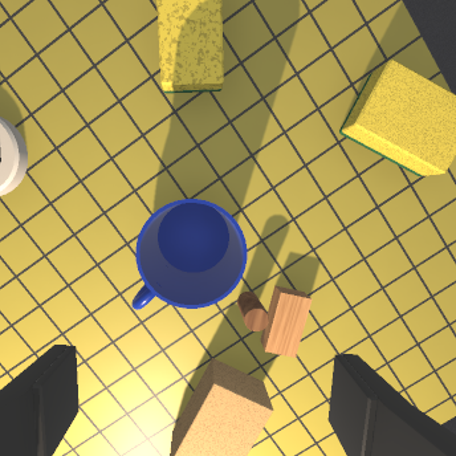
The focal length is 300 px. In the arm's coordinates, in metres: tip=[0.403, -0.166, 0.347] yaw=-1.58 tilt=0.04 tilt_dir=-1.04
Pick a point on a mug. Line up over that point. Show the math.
Mug: at (190, 255)
Where the gripper would land: (199, 250)
Gap right in the image ≈ -0.010 m
Gap up in the image ≈ -0.005 m
Image right, in the arm's axes = (cos(yaw), sin(yaw)) = (cos(-1.58), sin(-1.58)) = (-0.009, -1.000)
Image up, in the arm's axes = (-sin(yaw), cos(yaw)) = (1.000, -0.009)
Move = gap right * image right + gap up * image up = -0.010 * (-0.009, -1.000) + (-0.005) * (1.000, -0.009) = (-0.005, 0.010) m
Target = tip + move = (0.403, -0.166) + (-0.005, 0.010) = (0.398, -0.156) m
Distance to move = sqrt((-0.005)^2 + 0.010^2) = 0.011 m
Already lined up (within 0.02 m)? 0.011 < 0.02, so yes
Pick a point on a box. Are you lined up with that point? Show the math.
Box: at (219, 424)
Where the gripper would land: (199, 250)
Gap right in the image ≈ 0.024 m
Gap up in the image ≈ -0.180 m
Image right, in the arm's axes = (cos(yaw), sin(yaw)) = (cos(-1.58), sin(-1.58)) = (-0.009, -1.000)
Image up, in the arm's axes = (-sin(yaw), cos(yaw)) = (1.000, -0.009)
Move = gap right * image right + gap up * image up = 0.024 * (-0.009, -1.000) + (-0.180) * (1.000, -0.009) = (-0.180, -0.022) m
Target = tip + move = (0.403, -0.166) + (-0.180, -0.022) = (0.223, -0.188) m
Distance to move = sqrt((-0.180)^2 + (-0.022)^2) = 0.181 m
Lined up (within 0.02 m)? 0.181 >= 0.02, so no
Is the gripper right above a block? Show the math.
Block: at (285, 321)
Where the gripper would land: (199, 250)
Gap right in the image ≈ 0.097 m
Gap up in the image ≈ -0.073 m
Image right, in the arm's axes = (cos(yaw), sin(yaw)) = (cos(-1.58), sin(-1.58)) = (-0.009, -1.000)
Image up, in the arm's axes = (-sin(yaw), cos(yaw)) = (1.000, -0.009)
Move = gap right * image right + gap up * image up = 0.097 * (-0.009, -1.000) + (-0.073) * (1.000, -0.009) = (-0.074, -0.096) m
Target = tip + move = (0.403, -0.166) + (-0.074, -0.096) = (0.329, -0.262) m
Distance to move = sqrt((-0.074)^2 + (-0.096)^2) = 0.121 m
Lined up (within 0.02 m)? 0.121 >= 0.02, so no
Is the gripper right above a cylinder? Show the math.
Cylinder: at (252, 312)
Where the gripper would land: (199, 250)
Gap right in the image ≈ 0.053 m
Gap up in the image ≈ -0.053 m
Image right, in the arm's axes = (cos(yaw), sin(yaw)) = (cos(-1.58), sin(-1.58)) = (-0.009, -1.000)
Image up, in the arm's axes = (-sin(yaw), cos(yaw)) = (1.000, -0.009)
Move = gap right * image right + gap up * image up = 0.053 * (-0.009, -1.000) + (-0.053) * (1.000, -0.009) = (-0.053, -0.053) m
Target = tip + move = (0.403, -0.166) + (-0.053, -0.053) = (0.350, -0.219) m
Distance to move = sqrt((-0.053)^2 + (-0.053)^2) = 0.075 m
Lined up (within 0.02 m)? 0.075 >= 0.02, so no
